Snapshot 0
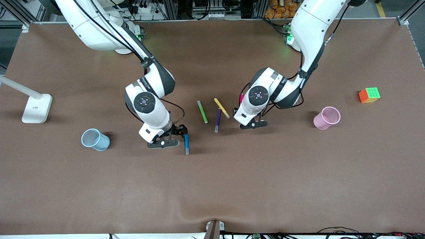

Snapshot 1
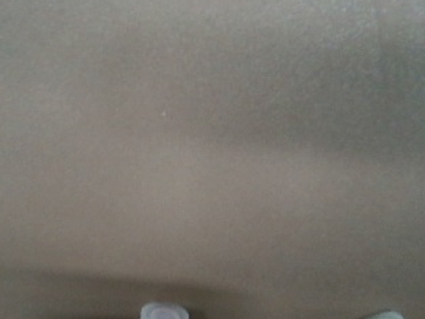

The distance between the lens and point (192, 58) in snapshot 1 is 154 millimetres.
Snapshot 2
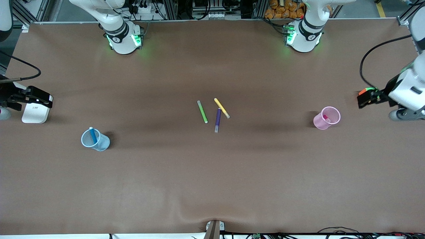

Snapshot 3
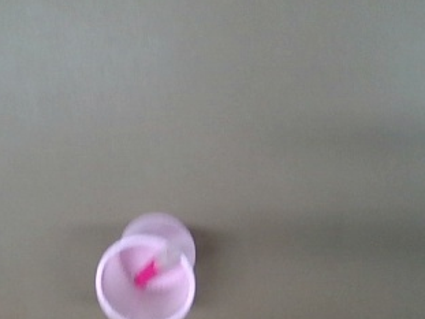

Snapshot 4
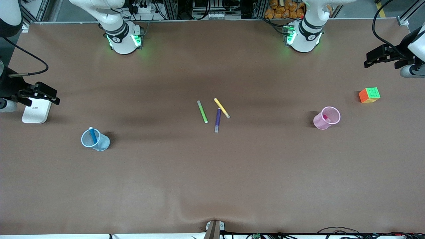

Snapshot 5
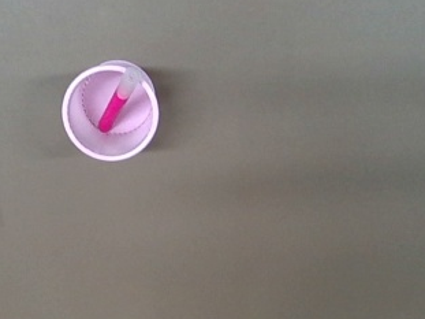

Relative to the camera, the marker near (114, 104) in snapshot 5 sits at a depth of 534 millimetres.
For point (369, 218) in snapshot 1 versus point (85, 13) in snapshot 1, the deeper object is point (369, 218) in snapshot 1.
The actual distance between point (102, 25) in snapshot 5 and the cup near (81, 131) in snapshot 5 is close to 121 millimetres.
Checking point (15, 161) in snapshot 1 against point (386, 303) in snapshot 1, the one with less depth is point (15, 161) in snapshot 1.
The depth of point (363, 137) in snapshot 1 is 166 millimetres.
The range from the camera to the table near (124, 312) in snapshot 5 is 662 millimetres.
